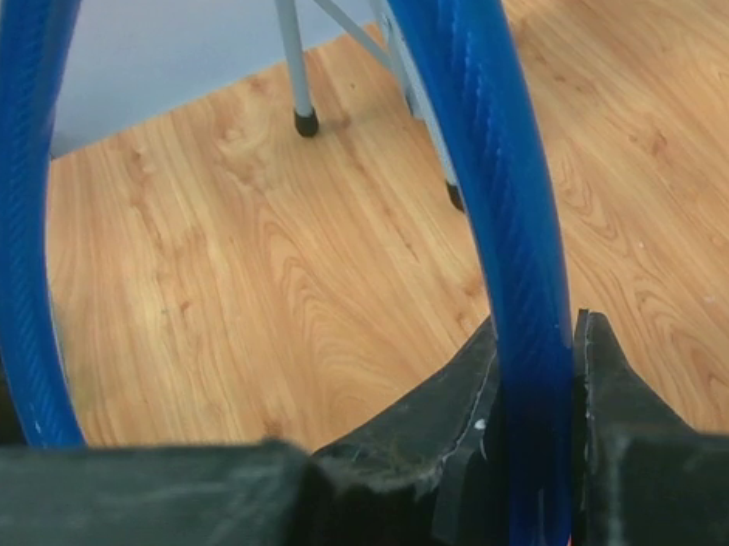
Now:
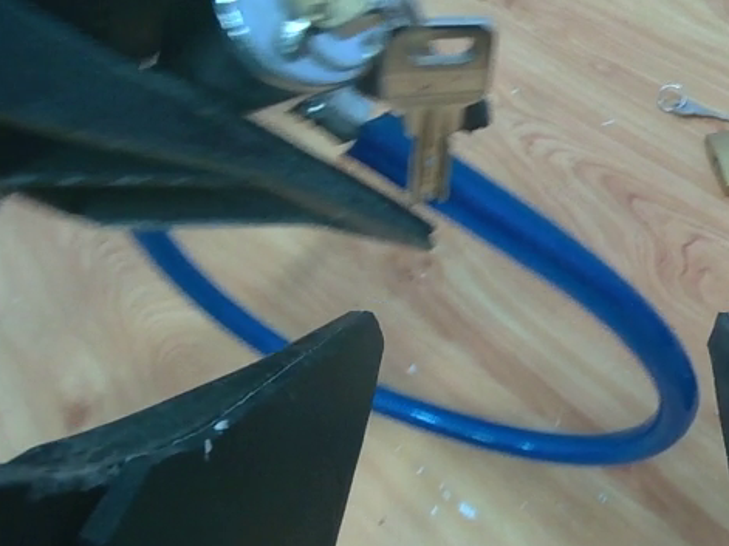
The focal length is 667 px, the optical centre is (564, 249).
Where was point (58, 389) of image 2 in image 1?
[263, 404]
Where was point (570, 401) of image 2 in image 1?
hidden
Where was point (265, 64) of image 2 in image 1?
moved
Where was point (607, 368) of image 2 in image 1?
hidden
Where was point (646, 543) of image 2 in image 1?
out of view
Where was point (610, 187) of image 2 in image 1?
[696, 362]
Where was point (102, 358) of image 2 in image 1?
[295, 389]
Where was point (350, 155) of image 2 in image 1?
moved
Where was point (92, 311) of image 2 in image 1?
[291, 346]
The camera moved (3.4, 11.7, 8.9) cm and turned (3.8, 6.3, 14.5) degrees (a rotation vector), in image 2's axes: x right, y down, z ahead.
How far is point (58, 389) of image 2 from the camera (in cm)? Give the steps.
Same point in image 1: (263, 404)
Lens distortion: too large to triangulate
Estimated depth ≈ 32.0 cm
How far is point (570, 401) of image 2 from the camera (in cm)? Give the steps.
Same point in image 1: hidden, so can't triangulate
Estimated depth ≈ 28.5 cm
